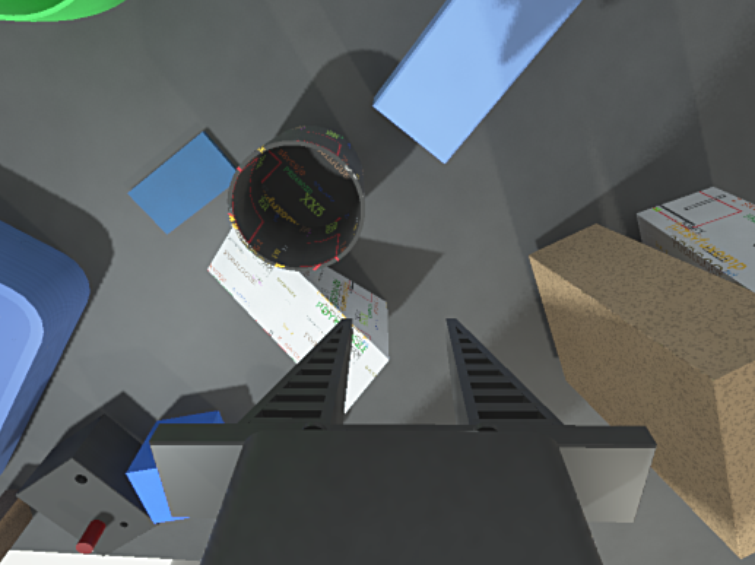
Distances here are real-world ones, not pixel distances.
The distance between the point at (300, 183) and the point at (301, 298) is 6.9 cm.
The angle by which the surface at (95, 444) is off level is 90°.
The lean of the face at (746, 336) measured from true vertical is 0°.
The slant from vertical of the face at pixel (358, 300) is 0°.
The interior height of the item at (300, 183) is 5.6 cm.
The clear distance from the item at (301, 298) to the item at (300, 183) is 1.3 cm.
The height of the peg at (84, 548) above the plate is 1.8 cm.
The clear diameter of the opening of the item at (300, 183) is 6.4 cm.
